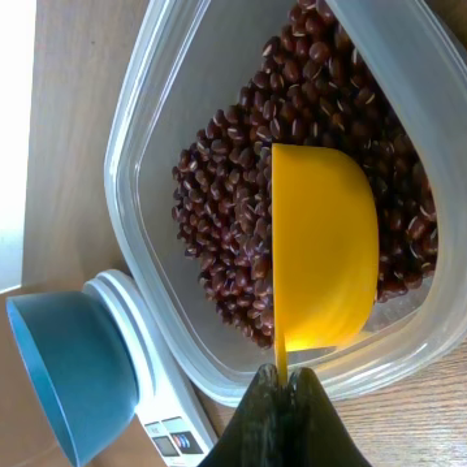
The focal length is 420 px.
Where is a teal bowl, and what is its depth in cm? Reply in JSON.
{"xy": [66, 333], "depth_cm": 34.5}
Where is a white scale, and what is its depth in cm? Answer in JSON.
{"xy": [171, 411], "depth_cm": 38.7}
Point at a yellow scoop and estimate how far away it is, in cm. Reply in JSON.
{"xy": [324, 215], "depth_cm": 10.7}
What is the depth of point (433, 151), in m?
0.077
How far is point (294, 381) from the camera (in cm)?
8.3
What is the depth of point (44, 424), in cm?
101.4
